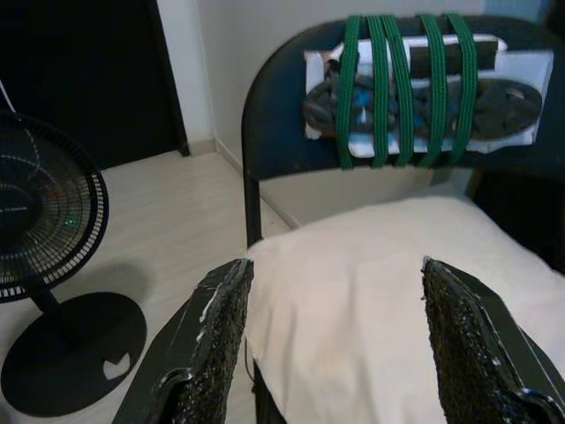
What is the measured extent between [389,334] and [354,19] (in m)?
0.342

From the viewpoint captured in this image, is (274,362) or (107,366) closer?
(274,362)

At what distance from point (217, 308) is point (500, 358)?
59 mm

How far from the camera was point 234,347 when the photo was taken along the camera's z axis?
0.097 meters

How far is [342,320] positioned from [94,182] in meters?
0.569

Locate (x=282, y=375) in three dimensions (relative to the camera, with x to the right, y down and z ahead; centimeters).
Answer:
(-0.3, 15.6, 34.2)

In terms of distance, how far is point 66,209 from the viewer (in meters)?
0.663

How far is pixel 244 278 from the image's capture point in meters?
0.101

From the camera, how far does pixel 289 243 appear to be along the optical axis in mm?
424

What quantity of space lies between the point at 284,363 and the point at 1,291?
1.827 ft

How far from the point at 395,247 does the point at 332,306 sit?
101 millimetres

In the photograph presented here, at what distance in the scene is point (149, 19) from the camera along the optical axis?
3.656ft

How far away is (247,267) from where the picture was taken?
107 mm

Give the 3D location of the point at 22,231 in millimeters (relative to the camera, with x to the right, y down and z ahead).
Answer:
(-458, 35, 624)

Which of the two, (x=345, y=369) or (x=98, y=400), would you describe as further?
(x=98, y=400)

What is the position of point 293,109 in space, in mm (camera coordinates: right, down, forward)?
(10, -121, 424)

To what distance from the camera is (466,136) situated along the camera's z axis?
401mm

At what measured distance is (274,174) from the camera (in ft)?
1.481

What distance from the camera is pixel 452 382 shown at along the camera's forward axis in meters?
0.084

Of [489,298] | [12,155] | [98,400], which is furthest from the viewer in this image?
[98,400]

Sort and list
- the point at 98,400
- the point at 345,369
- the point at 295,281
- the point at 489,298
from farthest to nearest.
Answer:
the point at 98,400 > the point at 295,281 > the point at 345,369 > the point at 489,298

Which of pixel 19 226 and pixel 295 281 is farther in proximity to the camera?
pixel 19 226

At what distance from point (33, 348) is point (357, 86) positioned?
930 millimetres
